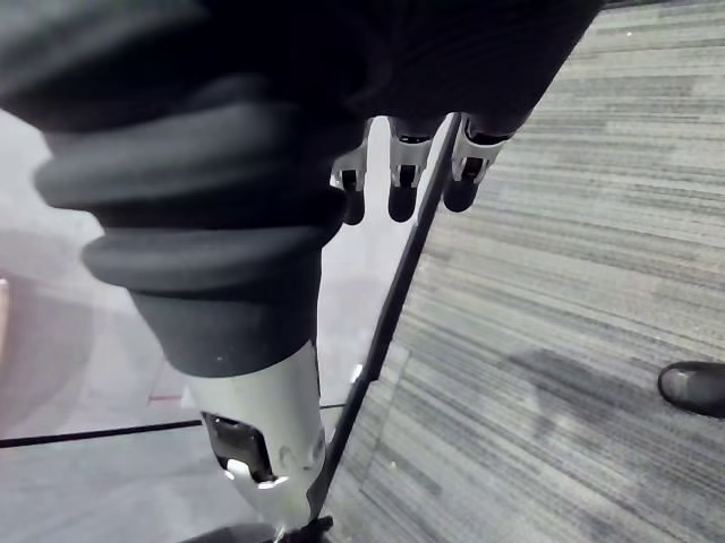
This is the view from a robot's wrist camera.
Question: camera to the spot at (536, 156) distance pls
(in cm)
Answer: 65.8 centimeters

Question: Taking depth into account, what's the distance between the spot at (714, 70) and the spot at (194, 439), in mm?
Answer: 972 millimeters

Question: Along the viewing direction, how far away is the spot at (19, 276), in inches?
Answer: 12.0 inches

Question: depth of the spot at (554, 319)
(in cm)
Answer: 58.9 centimeters

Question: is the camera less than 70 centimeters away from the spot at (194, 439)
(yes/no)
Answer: Yes

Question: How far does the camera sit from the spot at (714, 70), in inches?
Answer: 20.3 inches

